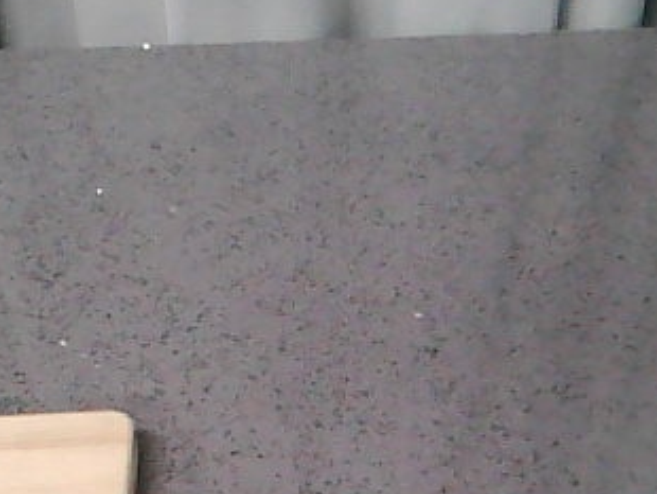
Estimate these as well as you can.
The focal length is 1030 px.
<question>Who is nearer to the camera, the surface at (302, 26) or the surface at (183, 359)?</question>
<answer>surface at (183, 359)</answer>
<question>Relative to the camera, is the surface at (236, 83) nearer than the surface at (503, 465)? Answer yes or no.</question>
<answer>No.</answer>
<question>Can you tell me whether the surface at (367, 361) or the surface at (354, 100) is closer to the camera?</question>
<answer>surface at (367, 361)</answer>
<question>Give me the range from the camera to the surface at (655, 278). In cm, please. Just the number.</question>
<answer>47.1</answer>
